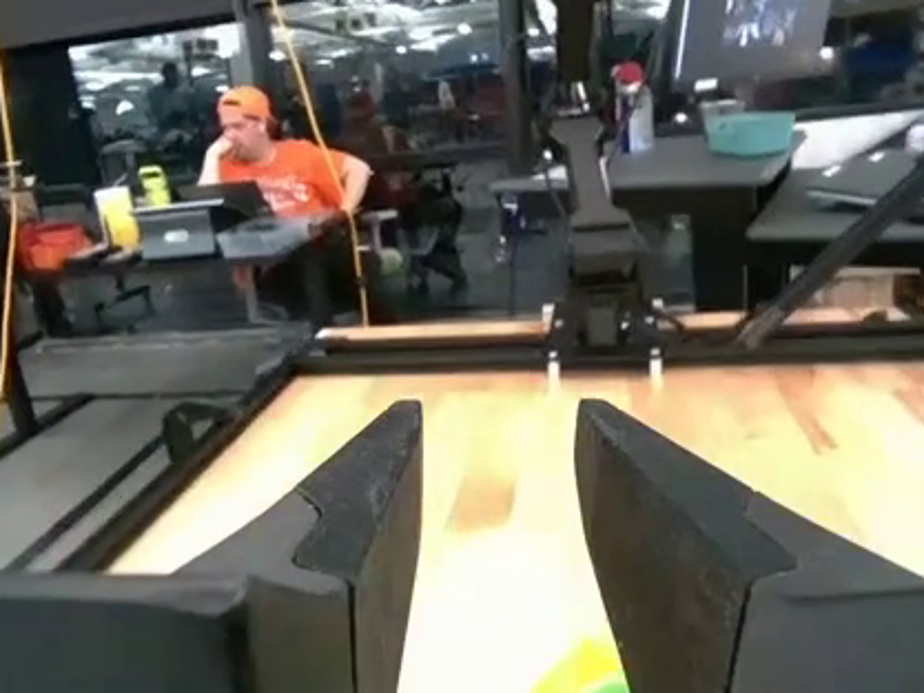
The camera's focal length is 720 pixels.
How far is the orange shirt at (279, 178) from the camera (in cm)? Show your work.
True span ≈ 45.4 cm
Endpoints: (220, 178), (335, 178)
Span in pixels = 335 − 220 = 115 px
Depth = focal length × true span / span in pixels = 720 × 45.4 / 115 = 284.2 cm
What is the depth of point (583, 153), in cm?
88.4
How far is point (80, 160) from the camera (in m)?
3.908
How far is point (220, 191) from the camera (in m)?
2.419
